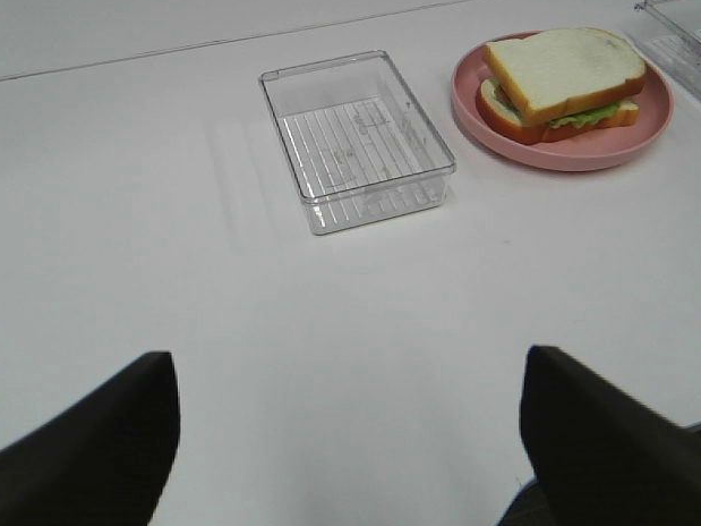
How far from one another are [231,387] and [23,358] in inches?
6.11

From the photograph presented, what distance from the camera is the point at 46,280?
45.2cm

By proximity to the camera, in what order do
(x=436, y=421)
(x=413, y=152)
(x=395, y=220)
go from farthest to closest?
(x=413, y=152)
(x=395, y=220)
(x=436, y=421)

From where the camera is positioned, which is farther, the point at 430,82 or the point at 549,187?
the point at 430,82

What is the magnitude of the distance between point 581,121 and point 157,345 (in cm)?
41.9

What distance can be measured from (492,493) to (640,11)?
632mm

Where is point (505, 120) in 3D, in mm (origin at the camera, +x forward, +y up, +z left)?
(533, 136, -148)

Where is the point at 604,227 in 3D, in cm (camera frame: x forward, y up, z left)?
(47.3, 3.0, -21.3)

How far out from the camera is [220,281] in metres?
0.447

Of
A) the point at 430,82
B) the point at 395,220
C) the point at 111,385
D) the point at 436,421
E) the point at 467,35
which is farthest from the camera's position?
the point at 467,35

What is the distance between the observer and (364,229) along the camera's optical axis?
18.87 inches

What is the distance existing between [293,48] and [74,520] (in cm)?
65.1

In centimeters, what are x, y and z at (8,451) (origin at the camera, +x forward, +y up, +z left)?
(8.1, -2.7, 4.8)

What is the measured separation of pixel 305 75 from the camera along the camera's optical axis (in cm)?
55.4

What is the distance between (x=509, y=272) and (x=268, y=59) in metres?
0.386

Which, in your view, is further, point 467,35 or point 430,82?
point 467,35

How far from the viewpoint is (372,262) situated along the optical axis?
0.456 meters

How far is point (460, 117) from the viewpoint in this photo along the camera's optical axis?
0.551 meters

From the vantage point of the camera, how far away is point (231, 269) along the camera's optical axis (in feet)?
1.492

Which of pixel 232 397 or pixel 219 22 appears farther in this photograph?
pixel 219 22

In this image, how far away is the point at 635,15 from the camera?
68.7 centimetres

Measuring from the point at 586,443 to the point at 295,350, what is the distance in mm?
323

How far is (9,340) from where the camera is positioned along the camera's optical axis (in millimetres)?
417
